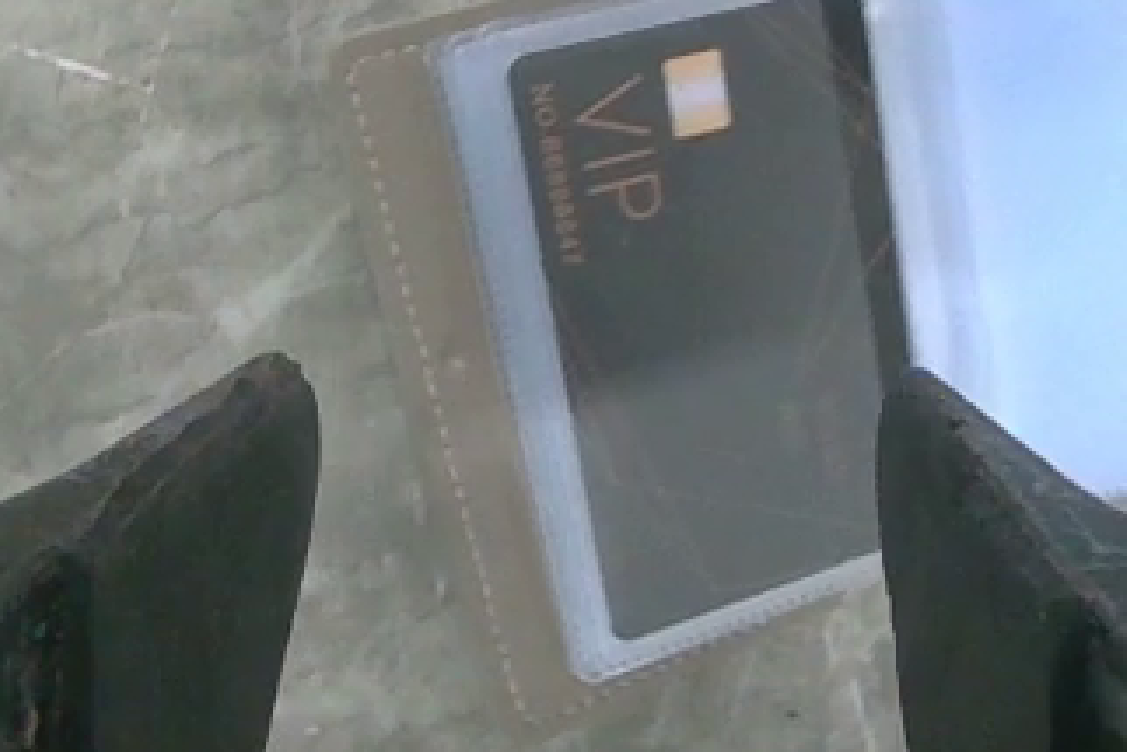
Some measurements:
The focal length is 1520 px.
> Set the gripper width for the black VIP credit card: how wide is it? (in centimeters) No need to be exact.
5cm
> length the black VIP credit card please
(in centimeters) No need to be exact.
9cm
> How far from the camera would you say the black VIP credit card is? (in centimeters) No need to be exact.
21cm
